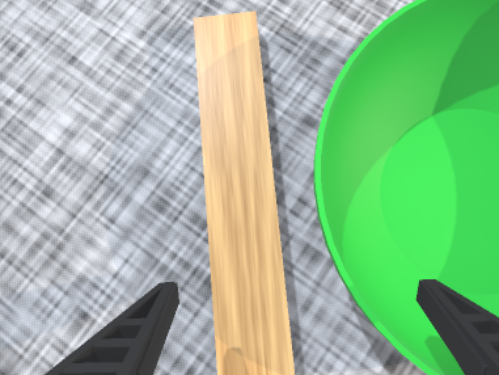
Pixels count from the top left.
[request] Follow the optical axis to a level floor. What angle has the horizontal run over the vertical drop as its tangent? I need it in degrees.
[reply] 13
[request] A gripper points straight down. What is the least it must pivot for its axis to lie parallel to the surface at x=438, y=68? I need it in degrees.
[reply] 53
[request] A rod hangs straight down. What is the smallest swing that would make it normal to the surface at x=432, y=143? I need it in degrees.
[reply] 0
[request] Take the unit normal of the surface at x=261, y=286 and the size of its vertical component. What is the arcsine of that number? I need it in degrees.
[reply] 90
